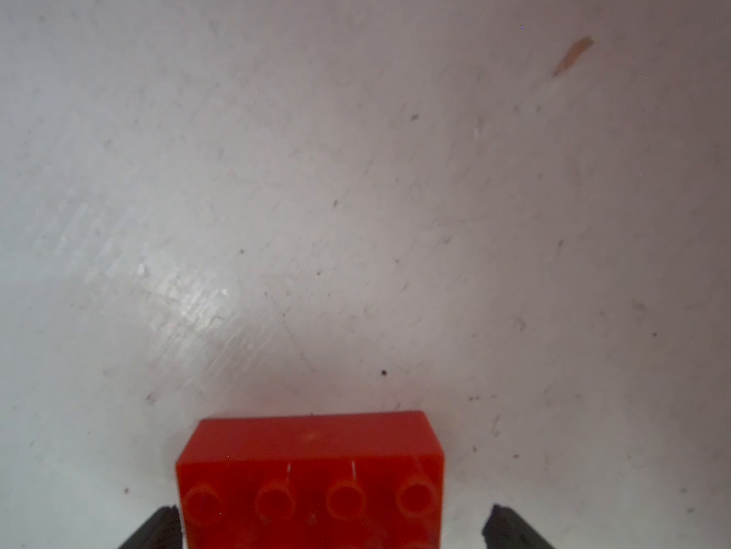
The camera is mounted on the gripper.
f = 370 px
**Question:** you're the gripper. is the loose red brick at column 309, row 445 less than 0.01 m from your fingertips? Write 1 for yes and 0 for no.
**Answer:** 0

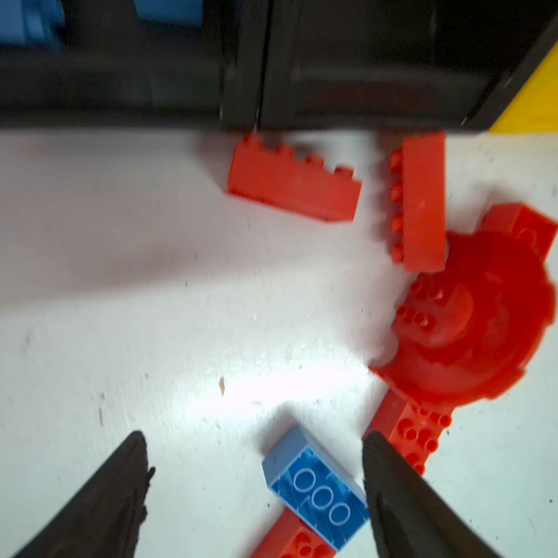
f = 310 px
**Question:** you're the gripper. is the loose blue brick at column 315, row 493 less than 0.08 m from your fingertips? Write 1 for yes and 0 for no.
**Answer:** 0

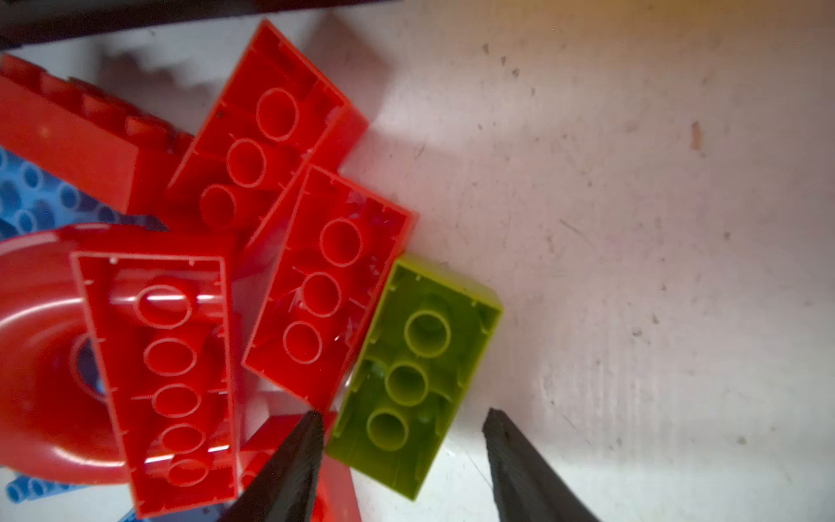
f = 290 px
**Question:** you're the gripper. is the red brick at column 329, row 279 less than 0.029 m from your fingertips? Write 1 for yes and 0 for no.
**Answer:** 0

